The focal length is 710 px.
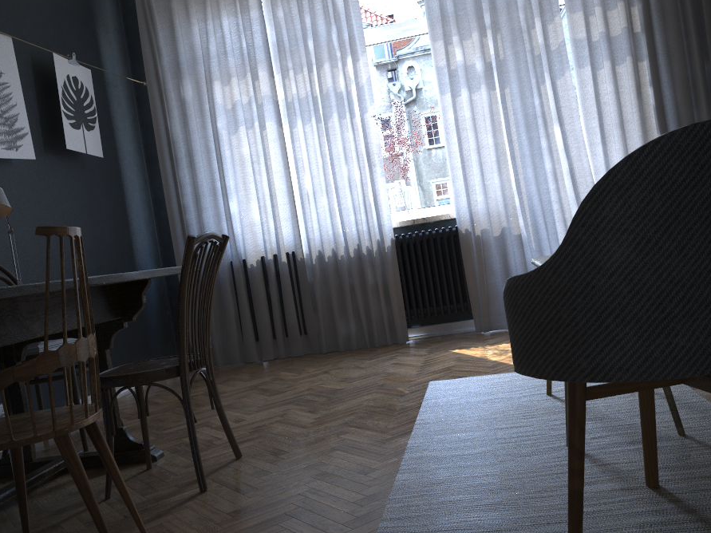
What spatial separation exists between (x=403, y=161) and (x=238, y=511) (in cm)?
347

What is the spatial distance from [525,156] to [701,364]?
3.51m

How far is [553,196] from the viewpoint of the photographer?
461 centimetres

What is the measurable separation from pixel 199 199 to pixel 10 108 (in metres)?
1.60

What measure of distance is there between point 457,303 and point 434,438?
2504 mm

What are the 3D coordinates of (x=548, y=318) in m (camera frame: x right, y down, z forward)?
(0.39, 0.11, 1.42)

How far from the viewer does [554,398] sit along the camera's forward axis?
2.71m

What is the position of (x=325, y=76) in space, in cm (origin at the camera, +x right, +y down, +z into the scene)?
(-21, -130, 486)

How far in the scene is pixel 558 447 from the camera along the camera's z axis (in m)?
2.12

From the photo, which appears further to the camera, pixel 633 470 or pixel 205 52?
pixel 205 52

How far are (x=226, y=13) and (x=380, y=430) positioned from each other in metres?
3.51

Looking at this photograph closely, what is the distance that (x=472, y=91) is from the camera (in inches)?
184

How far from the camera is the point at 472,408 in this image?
274cm

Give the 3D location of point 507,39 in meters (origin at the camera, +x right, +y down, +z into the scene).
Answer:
(0.99, -1.49, 4.65)

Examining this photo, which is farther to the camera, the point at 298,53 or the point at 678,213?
the point at 298,53

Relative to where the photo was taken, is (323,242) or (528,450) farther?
(323,242)

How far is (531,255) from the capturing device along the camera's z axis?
464 cm

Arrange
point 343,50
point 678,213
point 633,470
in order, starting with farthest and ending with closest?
point 343,50 → point 633,470 → point 678,213

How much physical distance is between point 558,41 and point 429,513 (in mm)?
3667

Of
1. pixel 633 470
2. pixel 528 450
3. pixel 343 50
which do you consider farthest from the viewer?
pixel 343 50

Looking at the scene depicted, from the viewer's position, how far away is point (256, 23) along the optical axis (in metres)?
4.97

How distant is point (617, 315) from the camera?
1.33 m

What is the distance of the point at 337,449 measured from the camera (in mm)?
2478
